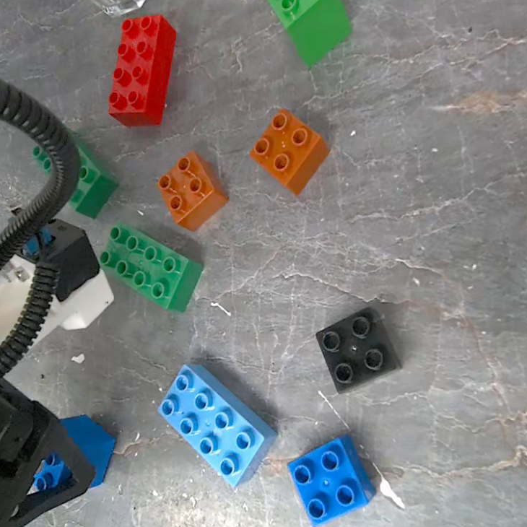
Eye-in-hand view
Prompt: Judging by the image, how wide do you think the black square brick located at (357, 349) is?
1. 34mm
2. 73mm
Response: 1

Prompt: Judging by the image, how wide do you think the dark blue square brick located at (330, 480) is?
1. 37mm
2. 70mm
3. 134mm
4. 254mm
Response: 1

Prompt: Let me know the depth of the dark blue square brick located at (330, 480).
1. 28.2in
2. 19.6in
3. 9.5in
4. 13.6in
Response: 3

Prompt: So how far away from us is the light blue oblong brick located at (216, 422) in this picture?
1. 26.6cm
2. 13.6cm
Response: 1

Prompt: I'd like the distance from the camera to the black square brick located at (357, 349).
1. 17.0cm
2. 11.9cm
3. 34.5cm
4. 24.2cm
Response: 4

